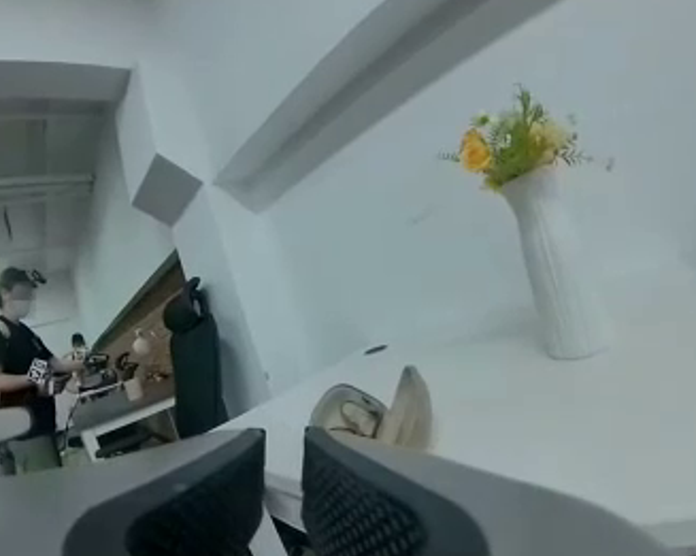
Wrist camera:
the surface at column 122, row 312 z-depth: 2.471 metres
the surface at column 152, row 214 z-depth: 1.283 metres
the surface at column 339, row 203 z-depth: 0.977 metres
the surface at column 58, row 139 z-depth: 2.207 metres
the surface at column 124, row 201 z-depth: 2.004 metres
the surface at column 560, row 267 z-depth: 0.386 metres
